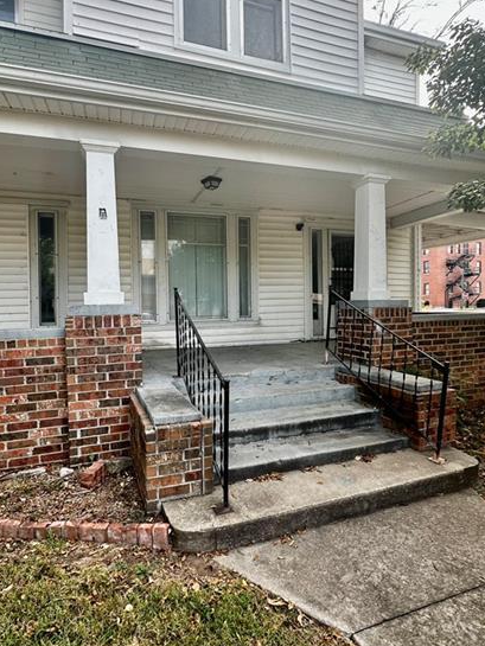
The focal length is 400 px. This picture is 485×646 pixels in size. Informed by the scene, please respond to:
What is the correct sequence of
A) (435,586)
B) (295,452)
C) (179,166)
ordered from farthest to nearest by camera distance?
(179,166)
(295,452)
(435,586)

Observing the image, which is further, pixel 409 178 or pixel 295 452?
pixel 409 178

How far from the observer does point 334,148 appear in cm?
478

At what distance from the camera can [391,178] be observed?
209 inches

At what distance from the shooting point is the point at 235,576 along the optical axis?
2.34m

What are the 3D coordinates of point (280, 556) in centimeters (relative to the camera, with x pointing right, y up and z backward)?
(23, -144, -253)

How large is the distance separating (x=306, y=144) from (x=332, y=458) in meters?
3.44

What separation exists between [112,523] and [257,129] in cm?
395

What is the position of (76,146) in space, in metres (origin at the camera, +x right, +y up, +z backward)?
(-1.65, 1.76, -3.86)

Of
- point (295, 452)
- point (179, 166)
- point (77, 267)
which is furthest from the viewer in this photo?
point (77, 267)

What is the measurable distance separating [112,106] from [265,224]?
3751 mm

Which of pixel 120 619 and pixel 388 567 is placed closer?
pixel 120 619

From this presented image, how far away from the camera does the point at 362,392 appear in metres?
4.47

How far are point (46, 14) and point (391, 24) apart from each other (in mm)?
12790

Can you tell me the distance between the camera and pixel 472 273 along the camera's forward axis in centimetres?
4370

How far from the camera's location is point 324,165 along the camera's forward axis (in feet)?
16.0

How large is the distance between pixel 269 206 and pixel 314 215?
986 millimetres

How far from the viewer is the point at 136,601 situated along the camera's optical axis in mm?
2108

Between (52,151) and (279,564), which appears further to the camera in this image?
(52,151)

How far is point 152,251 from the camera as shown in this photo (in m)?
6.33

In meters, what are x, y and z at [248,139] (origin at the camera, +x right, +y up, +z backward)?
(0.06, 2.06, -4.44)

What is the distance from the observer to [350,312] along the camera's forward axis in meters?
5.07

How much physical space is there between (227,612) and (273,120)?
14.0 ft
